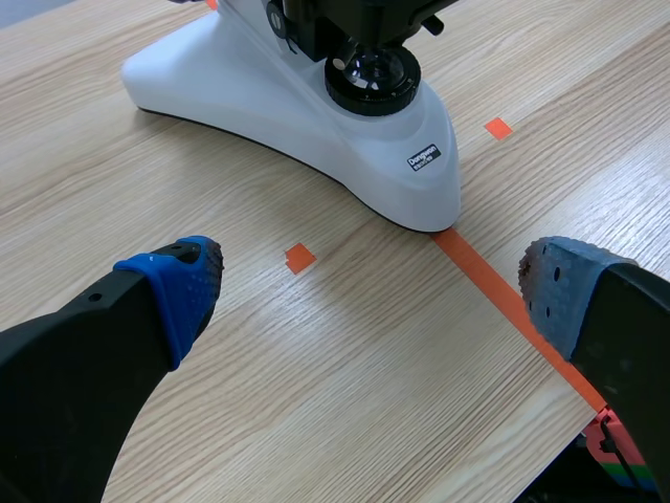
> Let me know the depth of the point at (372, 274).
0.298 meters
> For this image, determine the depth of the point at (488, 216).
0.320 meters
> From where the camera sits, does the point at (134, 232) lie nearer than the point at (97, 454)?
no
> Would you say the point at (39, 139) lies more than 0.2 meters from where the camera is?
yes
